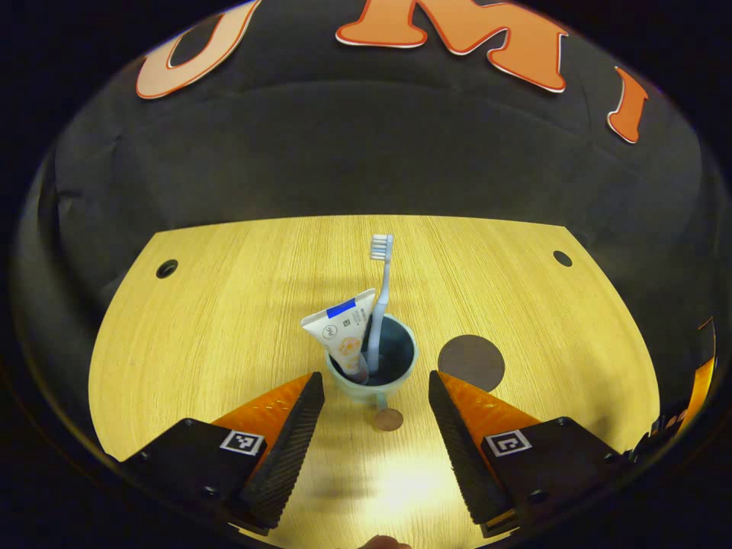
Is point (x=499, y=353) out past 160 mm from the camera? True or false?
True
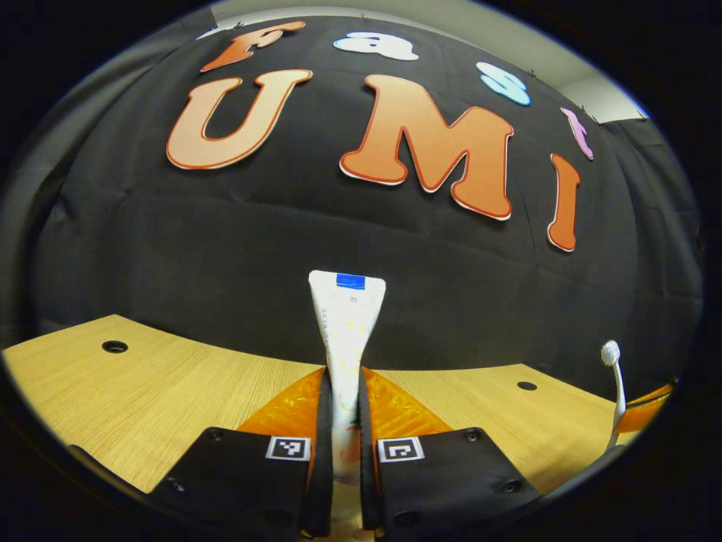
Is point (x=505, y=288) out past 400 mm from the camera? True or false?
False
